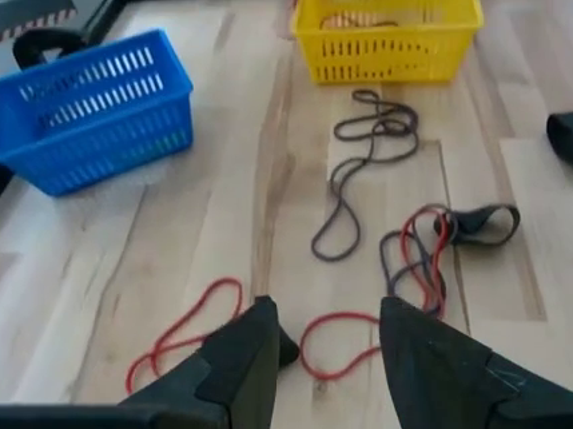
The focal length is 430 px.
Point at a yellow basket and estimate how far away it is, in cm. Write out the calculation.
Location: (374, 36)
Opposite edges: (297, 38), (472, 38)
Apparent span = 472 - 297 = 175 px
Real span ≈ 14.0 cm
Depth = focal length · real span / apparent span = 430 · 14.0 / 175 = 34.4 cm
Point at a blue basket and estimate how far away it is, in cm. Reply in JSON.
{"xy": [104, 90], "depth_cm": 39.5}
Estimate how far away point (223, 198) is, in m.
0.328
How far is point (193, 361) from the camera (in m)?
0.071
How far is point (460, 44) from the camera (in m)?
0.347
